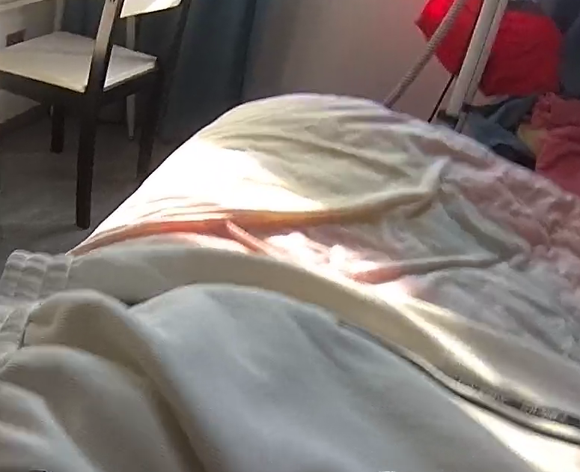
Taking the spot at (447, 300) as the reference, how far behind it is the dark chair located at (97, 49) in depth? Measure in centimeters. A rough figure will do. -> Approximately 74 cm.
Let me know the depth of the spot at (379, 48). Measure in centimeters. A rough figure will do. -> I'd estimate 177 cm.
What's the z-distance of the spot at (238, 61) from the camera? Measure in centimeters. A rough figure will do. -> The depth is 181 cm.
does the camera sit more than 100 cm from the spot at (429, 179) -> no
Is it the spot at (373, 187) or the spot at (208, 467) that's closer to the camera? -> The spot at (208, 467), by the look of it.
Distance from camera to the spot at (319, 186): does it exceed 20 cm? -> yes
